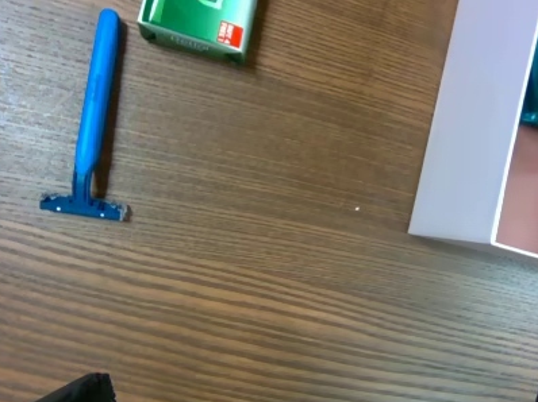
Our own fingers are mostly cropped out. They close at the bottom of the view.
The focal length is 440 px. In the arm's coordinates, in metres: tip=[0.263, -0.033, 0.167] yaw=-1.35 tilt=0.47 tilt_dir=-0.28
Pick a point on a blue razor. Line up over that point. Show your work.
Blue razor: at (98, 111)
Going straight down, the gripper lands at: (254, 280)
Error right in the picture: about -0.085 m
Error up in the picture: about 0.095 m
Picture right, in the arm's axes = (cos(yaw), sin(yaw)) = (cos(-1.35), sin(-1.35)) = (0.219, -0.976)
Picture up, in the arm's axes = (-sin(yaw), cos(yaw)) = (0.976, 0.219)
Move = error right * picture right + error up * picture up = -0.085 * (0.219, -0.976) + 0.095 * (0.976, 0.219) = (0.074, 0.104) m
Goal = tip + move = (0.263, -0.033) + (0.074, 0.104) = (0.337, 0.071) m
Length of the move = sqrt(0.074^2 + 0.104^2) = 0.128 m
Lined up to begin with (within 0.02 m)? 0.128 >= 0.02, so no
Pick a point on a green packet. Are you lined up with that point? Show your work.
Green packet: at (202, 26)
Going straight down, the gripper lands at: (254, 280)
Error right in the picture: about -0.030 m
Error up in the picture: about 0.140 m
Picture right, in the arm's axes = (cos(yaw), sin(yaw)) = (cos(-1.35), sin(-1.35)) = (0.219, -0.976)
Picture up, in the arm's axes = (-sin(yaw), cos(yaw)) = (0.976, 0.219)
Move = error right * picture right + error up * picture up = -0.030 * (0.219, -0.976) + 0.140 * (0.976, 0.219) = (0.130, 0.060) m
Goal = tip + move = (0.263, -0.033) + (0.130, 0.060) = (0.393, 0.027) m
Length of the move = sqrt(0.130^2 + 0.060^2) = 0.143 m
Lined up (within 0.02 m)? 0.143 >= 0.02, so no
